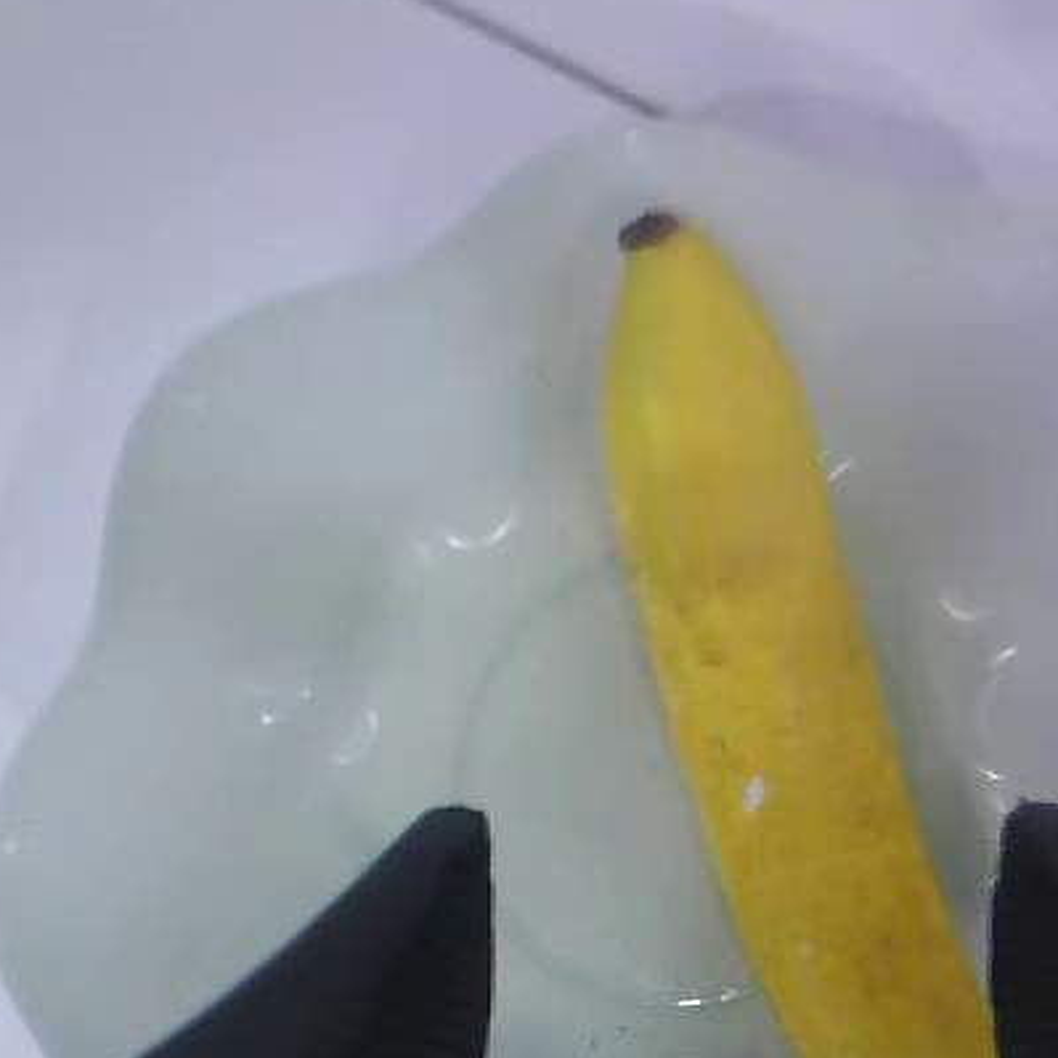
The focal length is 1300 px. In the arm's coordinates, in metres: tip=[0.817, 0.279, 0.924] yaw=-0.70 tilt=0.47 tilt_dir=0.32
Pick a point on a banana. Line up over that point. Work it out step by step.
Banana: at (741, 584)
Where the gripper would land: (558, 741)
Gap right in the picture ≈ 0.025 m
Gap up in the picture ≈ 0.030 m
Picture right, in the arm's axes = (cos(yaw), sin(yaw)) = (cos(-0.70), sin(-0.70)) = (0.765, -0.644)
Picture up, in the arm's axes = (-sin(yaw), cos(yaw)) = (0.644, 0.765)
Move = gap right × picture right + gap up × picture up = 0.025 × (0.765, -0.644) + 0.030 × (0.644, 0.765) = (0.038, 0.007) m
New position = tip + move = (0.817, 0.279) + (0.038, 0.007) = (0.855, 0.286) m
Distance to move = √(0.038² + 0.007²) = 0.039 m
Already lined up (within 0.02 m)? 0.039 ≥ 0.02, so no
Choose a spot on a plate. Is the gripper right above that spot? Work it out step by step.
Plate: at (364, 624)
Where the gripper would land: (558, 741)
Gap right in the picture ≈ -0.036 m
Gap up in the picture ≈ 0.022 m
Picture right, in the arm's axes = (cos(yaw), sin(yaw)) = (cos(-0.70), sin(-0.70)) = (0.765, -0.644)
Picture up, in the arm's axes = (-sin(yaw), cos(yaw)) = (0.644, 0.765)
Move = gap right × picture right + gap up × picture up = -0.036 × (0.765, -0.644) + 0.022 × (0.644, 0.765) = (-0.013, 0.040) m
New position = tip + move = (0.817, 0.279) + (-0.013, 0.040) = (0.804, 0.319) m
Distance to move = √((-0.013)² + 0.040²) = 0.042 m
Lined up (within 0.02 m)? 0.042 ≥ 0.02, so no
